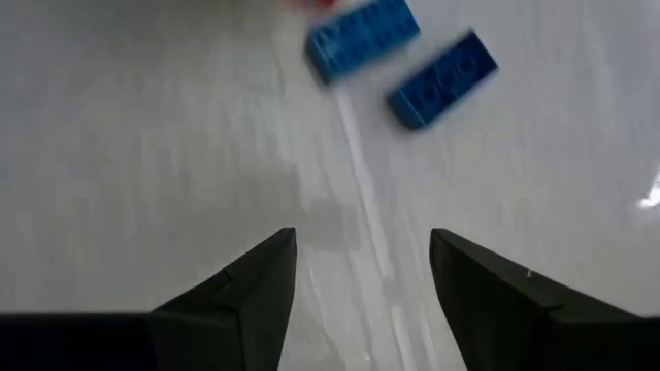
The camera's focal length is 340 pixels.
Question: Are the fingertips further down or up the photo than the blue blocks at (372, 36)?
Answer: down

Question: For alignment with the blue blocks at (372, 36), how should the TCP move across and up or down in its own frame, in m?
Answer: right: 0.015 m and up: 0.070 m

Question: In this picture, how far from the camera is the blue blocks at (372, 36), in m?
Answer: 0.202 m

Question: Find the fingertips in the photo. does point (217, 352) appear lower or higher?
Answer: lower

